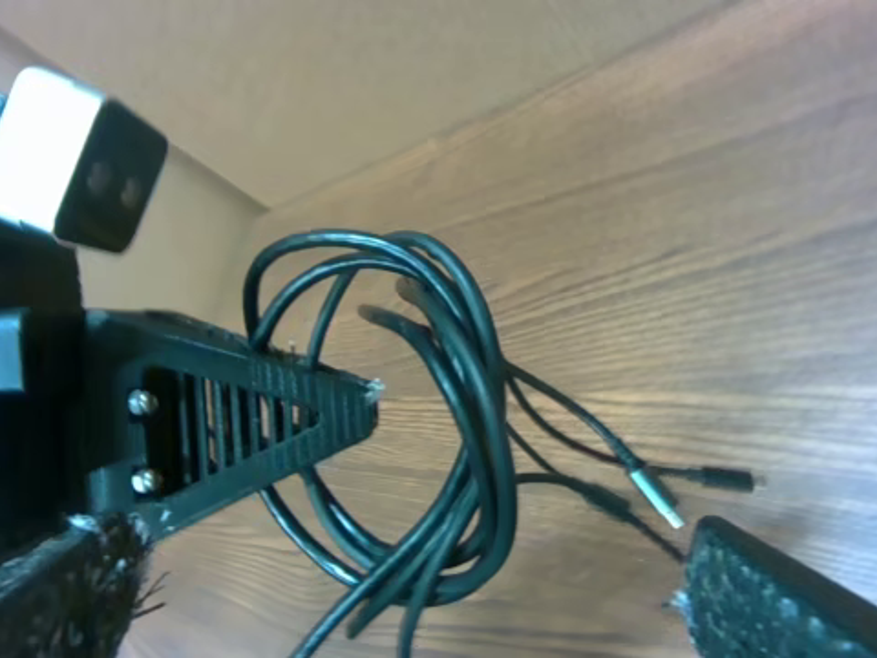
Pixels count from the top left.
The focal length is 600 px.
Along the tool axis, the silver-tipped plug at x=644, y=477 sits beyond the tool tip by 25.2 cm.
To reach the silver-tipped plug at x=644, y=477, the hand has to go right.
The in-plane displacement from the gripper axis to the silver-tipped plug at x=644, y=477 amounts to 14.9 cm right and 19.0 cm down.
